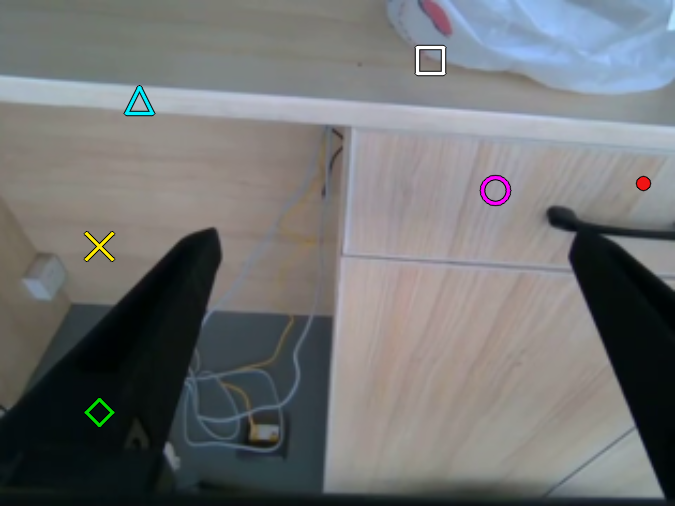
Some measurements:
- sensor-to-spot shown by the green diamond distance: 73 mm
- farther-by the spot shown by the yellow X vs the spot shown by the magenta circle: 788 mm
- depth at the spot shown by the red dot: 341 mm
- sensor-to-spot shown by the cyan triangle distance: 341 mm
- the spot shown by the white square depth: 365 mm
